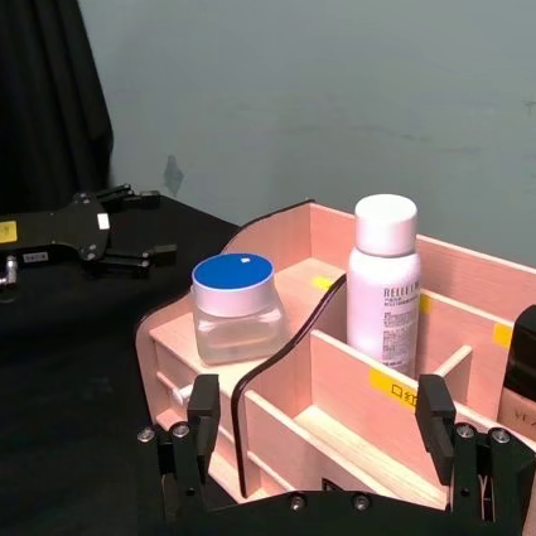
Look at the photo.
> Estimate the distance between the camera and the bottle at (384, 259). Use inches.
11.0in
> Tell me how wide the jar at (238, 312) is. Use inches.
2.2in
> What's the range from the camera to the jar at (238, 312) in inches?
12.2in
